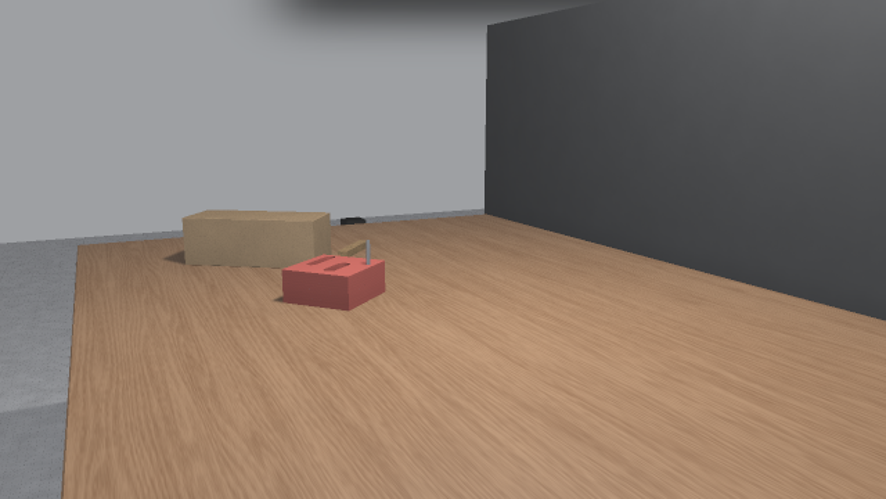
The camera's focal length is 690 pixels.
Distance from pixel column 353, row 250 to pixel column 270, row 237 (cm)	19.1
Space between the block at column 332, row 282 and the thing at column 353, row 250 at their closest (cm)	21.1
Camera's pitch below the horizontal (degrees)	12
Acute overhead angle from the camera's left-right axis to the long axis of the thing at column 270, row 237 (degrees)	8
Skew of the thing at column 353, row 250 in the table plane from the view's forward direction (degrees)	14
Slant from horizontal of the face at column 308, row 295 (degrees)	90
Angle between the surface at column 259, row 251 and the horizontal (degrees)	90
